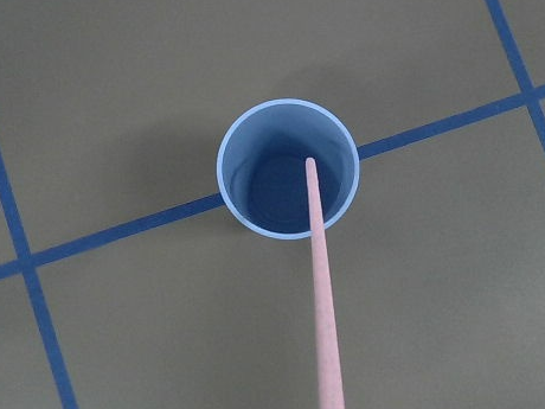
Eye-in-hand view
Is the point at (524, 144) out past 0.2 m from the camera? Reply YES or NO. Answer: YES
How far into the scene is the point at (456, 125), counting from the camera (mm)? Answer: around 407 mm
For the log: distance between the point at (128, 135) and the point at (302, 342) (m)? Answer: around 0.20 m
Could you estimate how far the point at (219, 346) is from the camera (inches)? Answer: around 16 in
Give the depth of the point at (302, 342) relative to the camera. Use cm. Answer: around 39 cm
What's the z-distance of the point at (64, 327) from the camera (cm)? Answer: around 40 cm
